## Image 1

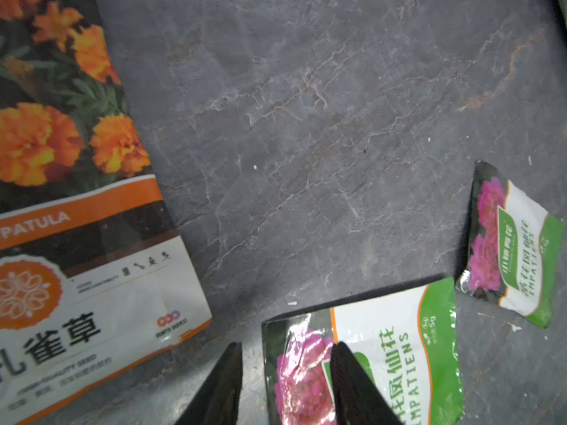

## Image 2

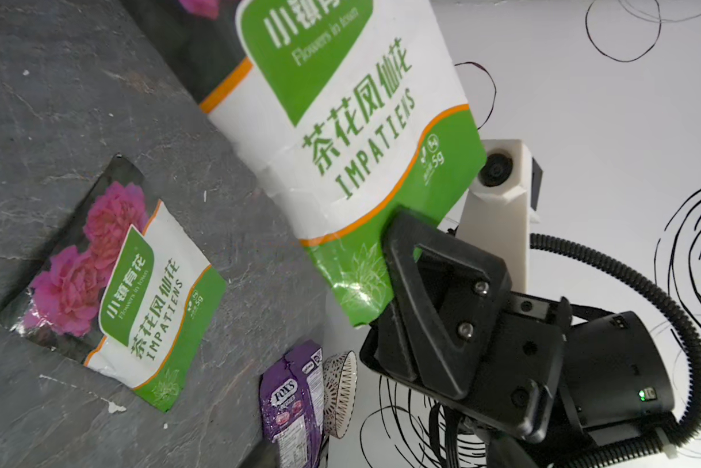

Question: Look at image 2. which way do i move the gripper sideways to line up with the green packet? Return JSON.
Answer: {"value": "left"}

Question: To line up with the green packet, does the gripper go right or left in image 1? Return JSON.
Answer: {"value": "right"}

